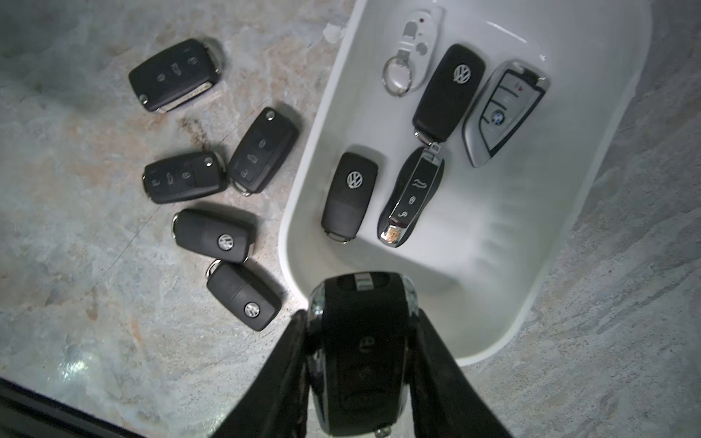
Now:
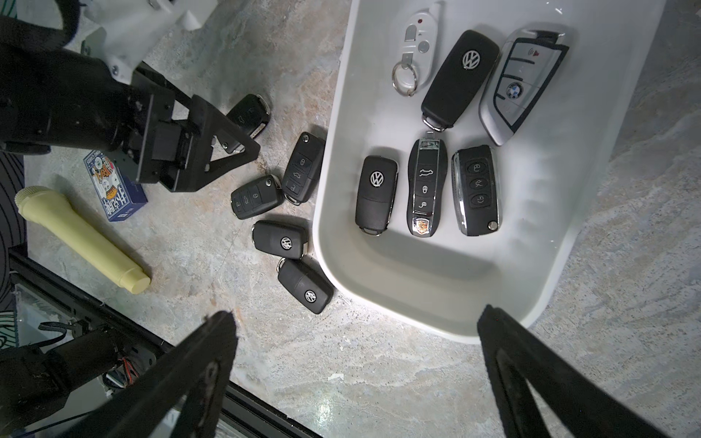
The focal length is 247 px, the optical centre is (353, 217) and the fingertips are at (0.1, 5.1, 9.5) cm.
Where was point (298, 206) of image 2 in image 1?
[246, 197]
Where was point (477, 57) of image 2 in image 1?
[468, 73]
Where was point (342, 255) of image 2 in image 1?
[306, 264]
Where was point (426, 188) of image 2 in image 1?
[414, 199]
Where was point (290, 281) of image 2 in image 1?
[225, 290]
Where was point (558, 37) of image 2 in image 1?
[538, 80]
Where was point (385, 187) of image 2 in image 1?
[362, 191]
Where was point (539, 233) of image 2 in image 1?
[507, 255]
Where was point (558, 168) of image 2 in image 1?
[527, 199]
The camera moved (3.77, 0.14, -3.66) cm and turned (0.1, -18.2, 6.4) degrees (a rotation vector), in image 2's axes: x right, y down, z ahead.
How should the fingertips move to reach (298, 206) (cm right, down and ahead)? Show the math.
Match in image 1: (246, 197)
Lens distortion: small
Without the rotation = (246, 197) rotated by (-0.1, 18.2, -6.4) degrees = (329, 206)
Shift in x = 329 - 298 = 31 px
Pixels from centre = 329 - 353 = -24 px
Depth = (focal length * move right - pixels from centre * move ahead) / shift = (247 * 3.77 - (-24) * (-3.66)) / 31 = (931.19 - 87.84) / 31 = 843.35 / 31 = 27.2 cm
Right of the camera = (x - centre x) * depth / focal length = (298 - 353) * 27.2 / 247 = -6.1 cm
Down from the camera = (y - centre y) * depth / focal length = (206 - 217) * 27.2 / 247 = -1.2 cm
Offset = (right, down, depth) - fingertips = (-6.1, -1.2, 27.2) - (0.1, 5.1, 9.5) = (-6.2, -6.3, 17.7) cm
Between the fingers? no
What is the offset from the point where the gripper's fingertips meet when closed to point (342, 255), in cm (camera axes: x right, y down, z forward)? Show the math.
Match in image 1: (306, 264)
Lens distortion: small
Without the rotation = (306, 264) rotated by (-0.1, 18.2, -6.4) degrees = (391, 265)
Shift in x = 391 - 342 = 49 px
Pixels from centre = 391 - 353 = 38 px
Depth = (focal length * move right - pixels from centre * move ahead) / shift = (247 * 3.77 - 38 * (-3.66)) / 49 = (931.19 - (-139.08)) / 49 = 1070.27 / 49 = 21.8 cm
Right of the camera ~ -1.0 cm
Down from the camera ~ 3.1 cm
Offset = (right, down, depth) - fingertips = (-1.0, 3.1, 21.8) - (0.1, 5.1, 9.5) = (-1.1, -2.0, 12.3) cm
Between the fingers? no
